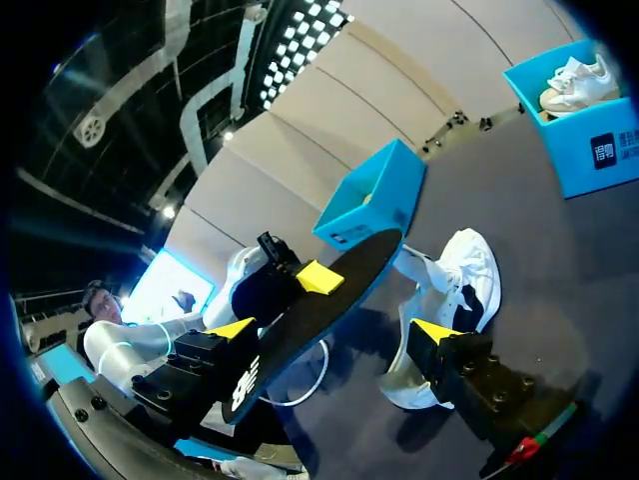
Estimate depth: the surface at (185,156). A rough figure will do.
I'd estimate 4245 mm.

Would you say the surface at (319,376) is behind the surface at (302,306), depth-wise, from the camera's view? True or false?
True.

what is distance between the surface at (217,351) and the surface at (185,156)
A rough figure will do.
Best guess: 6245 mm.

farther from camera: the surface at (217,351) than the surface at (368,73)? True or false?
False.

